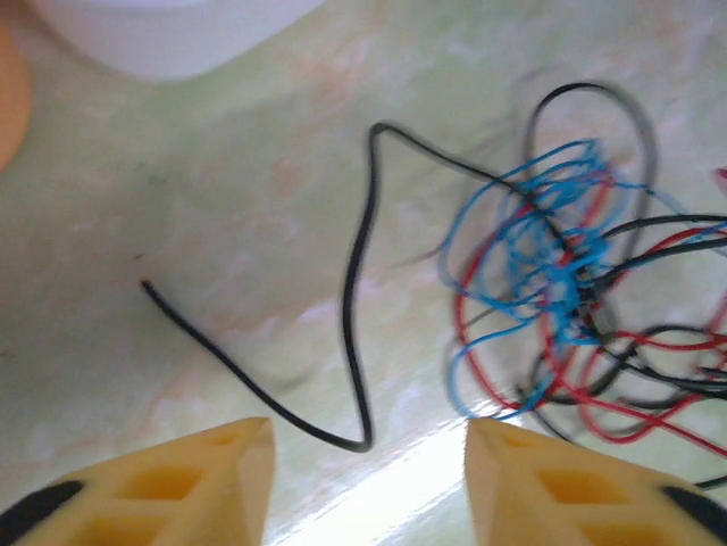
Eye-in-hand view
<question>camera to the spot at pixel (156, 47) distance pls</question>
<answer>14 centimeters</answer>
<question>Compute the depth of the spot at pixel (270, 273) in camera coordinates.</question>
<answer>18 centimeters</answer>
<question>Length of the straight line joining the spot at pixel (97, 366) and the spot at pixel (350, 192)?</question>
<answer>12 centimeters</answer>
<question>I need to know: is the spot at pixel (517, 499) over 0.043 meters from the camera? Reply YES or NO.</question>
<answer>YES</answer>
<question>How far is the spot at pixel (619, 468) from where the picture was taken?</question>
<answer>7 centimeters</answer>
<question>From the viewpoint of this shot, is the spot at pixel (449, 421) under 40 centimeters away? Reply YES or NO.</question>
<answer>YES</answer>
